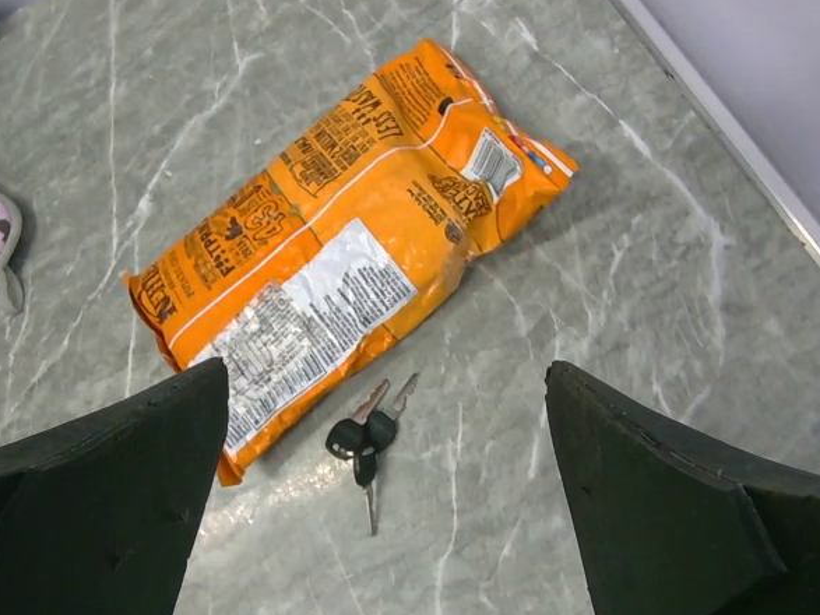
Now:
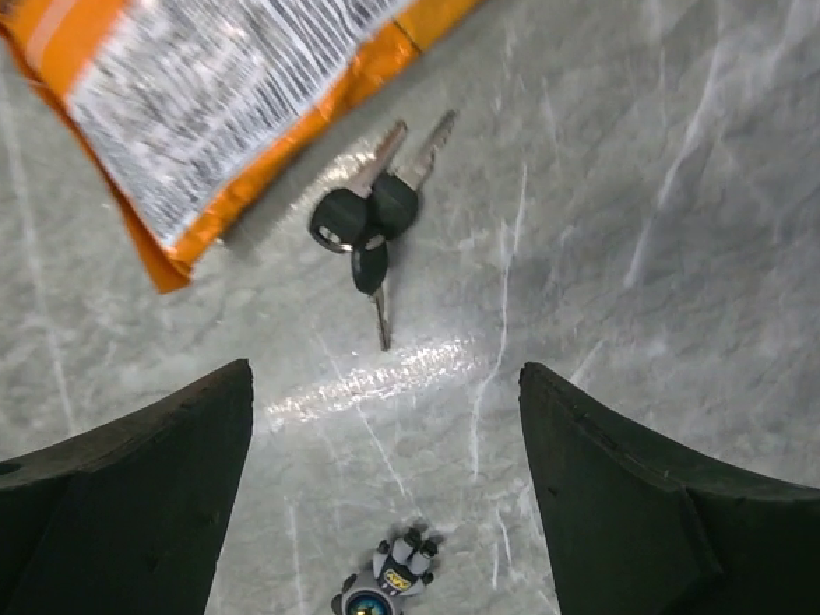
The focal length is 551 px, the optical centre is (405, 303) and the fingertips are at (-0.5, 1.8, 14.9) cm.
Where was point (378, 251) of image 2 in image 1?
[370, 457]
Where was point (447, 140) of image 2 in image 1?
[413, 390]
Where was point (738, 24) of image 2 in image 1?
[564, 327]
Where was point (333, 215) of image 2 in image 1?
[341, 435]
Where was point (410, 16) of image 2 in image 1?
[391, 322]
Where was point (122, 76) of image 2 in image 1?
[225, 352]
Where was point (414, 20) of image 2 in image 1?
[393, 324]
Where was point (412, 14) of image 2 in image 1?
[392, 321]
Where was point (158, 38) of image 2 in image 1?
[251, 332]
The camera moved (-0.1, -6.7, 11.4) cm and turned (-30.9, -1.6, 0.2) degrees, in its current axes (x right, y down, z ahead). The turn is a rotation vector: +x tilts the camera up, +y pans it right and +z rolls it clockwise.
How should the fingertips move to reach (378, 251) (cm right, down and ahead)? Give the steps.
Match in image 1: (370, 457)
Lens distortion: small
Without the rotation = (370, 457) rotated by (30.9, 1.6, -0.2) degrees = (386, 152)
Parallax in y = 152 − 251 = -99 px
Pixels from centre = 152 − 303 = -151 px
Depth = (focal length × move down − pixels from centre × move ahead) ÷ parallax = (551 × (-6.7) − (-151) × 11.4) ÷ (-99) = (-3691.7 − (-1721.4)) ÷ (-99) = -1970.3 ÷ (-99) = 19.9 cm
Right of the camera = (x − centre x) × depth ÷ focal length = (378 − 405) × 19.9 ÷ 551 = -1.0 cm
Down from the camera = (y − centre y) × depth ÷ focal length = (251 − 303) × 19.9 ÷ 551 = -1.9 cm
Offset = (right, down, depth) − fingertips = (-1.0, -1.9, 19.9) − (-0.5, 1.8, 14.9) = (-0.5, -3.7, 5.0) cm
Between the fingers? no
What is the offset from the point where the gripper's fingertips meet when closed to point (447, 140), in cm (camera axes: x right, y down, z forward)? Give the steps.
Match in image 1: (413, 390)
Lens distortion: small
Without the rotation = (413, 390) rotated by (30.9, 1.6, -0.2) degrees = (430, 81)
Parallax in y = 81 − 140 = -59 px
Pixels from centre = 81 − 303 = -222 px
Depth = (focal length × move down − pixels from centre × move ahead) ÷ parallax = (551 × (-6.7) − (-222) × 11.4) ÷ (-59) = (-3691.7 − (-2530.8)) ÷ (-59) = -1160.9 ÷ (-59) = 19.7 cm
Right of the camera = (x − centre x) × depth ÷ focal length = (447 − 405) × 19.7 ÷ 551 = 1.5 cm
Down from the camera = (y − centre y) × depth ÷ focal length = (140 − 303) × 19.7 ÷ 551 = -5.8 cm
Offset = (right, down, depth) − fingertips = (1.5, -5.8, 19.7) − (-0.5, 1.8, 14.9) = (2.0, -7.6, 4.8) cm
Between the fingers? no
